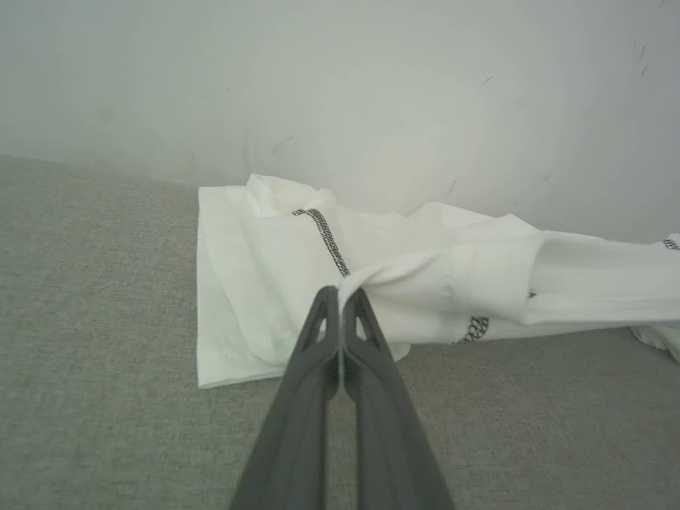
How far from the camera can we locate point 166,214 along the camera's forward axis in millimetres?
269

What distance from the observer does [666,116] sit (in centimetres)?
38.1

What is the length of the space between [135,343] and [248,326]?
0.178 ft

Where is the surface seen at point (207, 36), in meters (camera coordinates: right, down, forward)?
(-0.127, -0.208, 0.328)

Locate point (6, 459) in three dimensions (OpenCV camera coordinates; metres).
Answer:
(-0.124, 0.076, 0.128)

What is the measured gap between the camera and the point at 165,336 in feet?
0.600

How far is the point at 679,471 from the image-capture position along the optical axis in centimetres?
19.1

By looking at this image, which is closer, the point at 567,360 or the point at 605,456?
the point at 605,456

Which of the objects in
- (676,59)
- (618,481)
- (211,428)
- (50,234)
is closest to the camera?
(211,428)

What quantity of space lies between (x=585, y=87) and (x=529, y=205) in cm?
15.5

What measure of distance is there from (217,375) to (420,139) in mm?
334

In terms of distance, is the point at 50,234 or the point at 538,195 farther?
the point at 538,195

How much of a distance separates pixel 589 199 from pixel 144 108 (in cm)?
56.1

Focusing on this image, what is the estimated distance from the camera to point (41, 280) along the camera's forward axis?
0.193 meters

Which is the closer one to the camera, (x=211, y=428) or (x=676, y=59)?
(x=211, y=428)

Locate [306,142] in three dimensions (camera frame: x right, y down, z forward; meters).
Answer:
(-0.039, -0.129, 0.400)

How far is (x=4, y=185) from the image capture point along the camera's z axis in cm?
25.5

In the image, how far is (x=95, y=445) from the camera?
138 millimetres

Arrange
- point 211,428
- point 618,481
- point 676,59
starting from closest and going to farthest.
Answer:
point 211,428
point 618,481
point 676,59

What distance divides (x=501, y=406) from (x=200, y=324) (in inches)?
6.84

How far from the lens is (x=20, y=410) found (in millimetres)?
142

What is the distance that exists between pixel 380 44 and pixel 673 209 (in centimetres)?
48.4

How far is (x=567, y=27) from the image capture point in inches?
12.66
